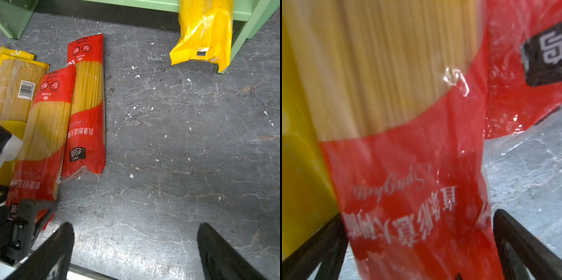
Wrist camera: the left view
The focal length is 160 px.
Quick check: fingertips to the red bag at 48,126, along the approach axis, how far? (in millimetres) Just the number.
202
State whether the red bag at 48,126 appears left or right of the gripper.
left
